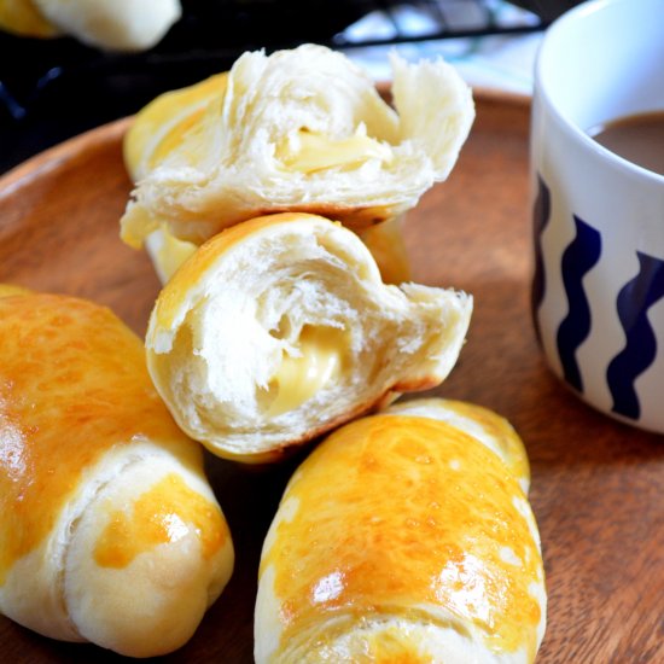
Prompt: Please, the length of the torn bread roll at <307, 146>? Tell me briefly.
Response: 3.1 inches.

